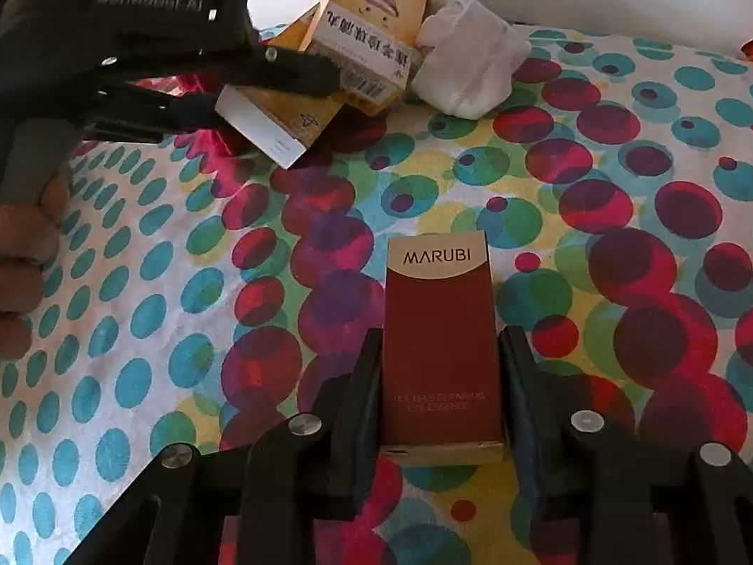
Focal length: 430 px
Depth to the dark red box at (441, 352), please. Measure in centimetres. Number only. 10.0
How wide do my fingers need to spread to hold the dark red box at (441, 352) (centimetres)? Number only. 2.7
